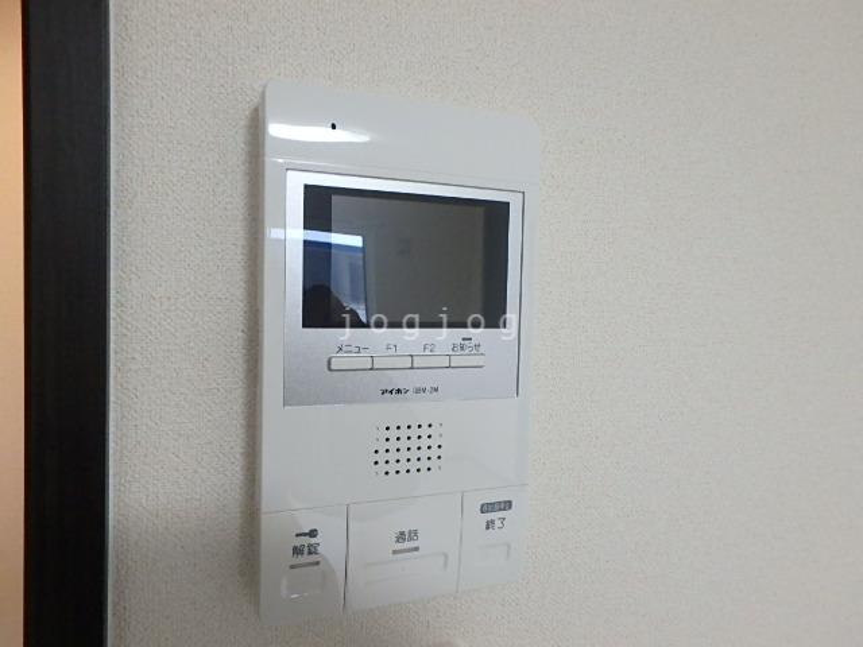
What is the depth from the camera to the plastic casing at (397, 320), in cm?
27.8
